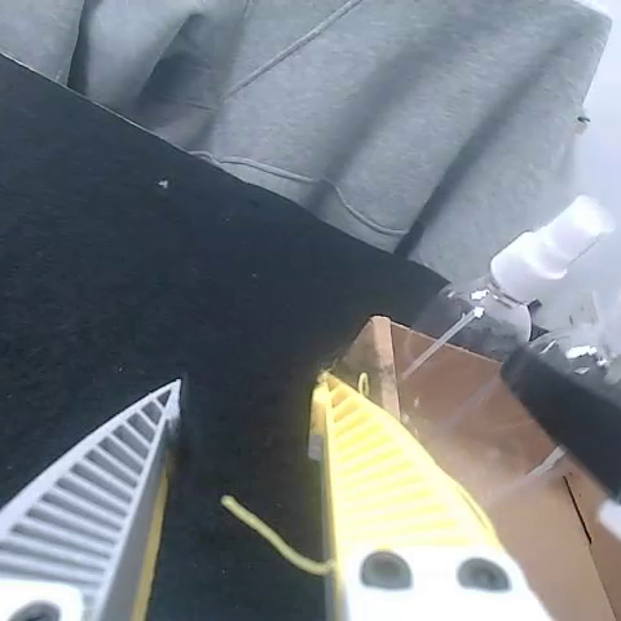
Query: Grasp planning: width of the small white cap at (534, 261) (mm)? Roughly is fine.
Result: 18 mm.
